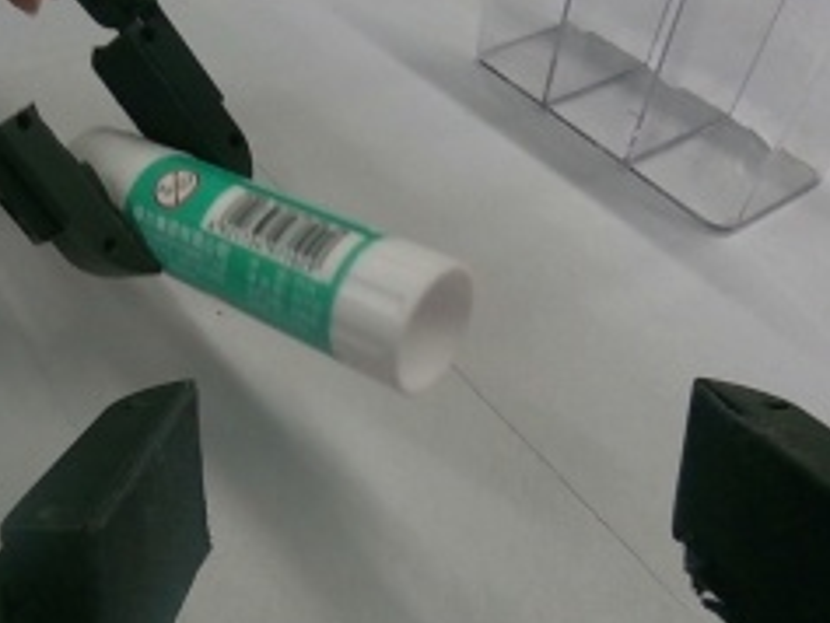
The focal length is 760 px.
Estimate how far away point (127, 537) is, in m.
0.073
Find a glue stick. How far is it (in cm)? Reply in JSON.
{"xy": [362, 292], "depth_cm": 12.9}
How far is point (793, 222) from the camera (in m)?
0.253
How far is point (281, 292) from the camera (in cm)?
13.7
